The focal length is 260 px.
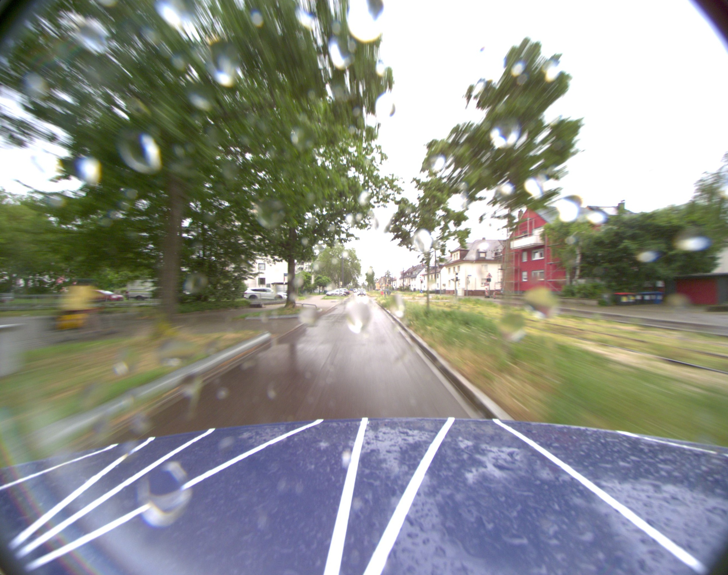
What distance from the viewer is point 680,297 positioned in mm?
21477

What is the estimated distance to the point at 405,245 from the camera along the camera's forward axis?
11.4m

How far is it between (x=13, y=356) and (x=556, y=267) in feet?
126

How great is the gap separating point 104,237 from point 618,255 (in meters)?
34.4

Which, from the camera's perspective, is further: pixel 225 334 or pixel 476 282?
pixel 476 282

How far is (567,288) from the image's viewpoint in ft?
83.9

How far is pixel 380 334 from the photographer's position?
9.27m

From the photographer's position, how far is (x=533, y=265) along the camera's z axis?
3343cm

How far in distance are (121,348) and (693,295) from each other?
1391 inches

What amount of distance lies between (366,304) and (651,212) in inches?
966

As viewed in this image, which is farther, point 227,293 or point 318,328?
point 227,293

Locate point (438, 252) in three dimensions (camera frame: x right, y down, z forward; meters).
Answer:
(3.03, -1.58, 10.67)

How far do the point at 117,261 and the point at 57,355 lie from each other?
7800 mm

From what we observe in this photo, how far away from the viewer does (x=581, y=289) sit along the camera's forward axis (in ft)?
75.7

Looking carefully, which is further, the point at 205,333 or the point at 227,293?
the point at 227,293

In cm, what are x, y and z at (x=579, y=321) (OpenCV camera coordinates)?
(1015, 149, 1212)

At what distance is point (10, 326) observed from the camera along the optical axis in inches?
402

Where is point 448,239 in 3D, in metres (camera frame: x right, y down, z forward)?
(3.47, -2.13, 10.66)

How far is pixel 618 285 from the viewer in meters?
22.4

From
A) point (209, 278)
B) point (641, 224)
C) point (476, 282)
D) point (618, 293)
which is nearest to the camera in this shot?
point (209, 278)

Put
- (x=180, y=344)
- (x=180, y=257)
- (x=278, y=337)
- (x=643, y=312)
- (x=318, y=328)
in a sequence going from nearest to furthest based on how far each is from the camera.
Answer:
(x=180, y=344) → (x=278, y=337) → (x=318, y=328) → (x=180, y=257) → (x=643, y=312)

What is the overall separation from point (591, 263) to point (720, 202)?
493 inches

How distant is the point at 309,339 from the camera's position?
8.77 m
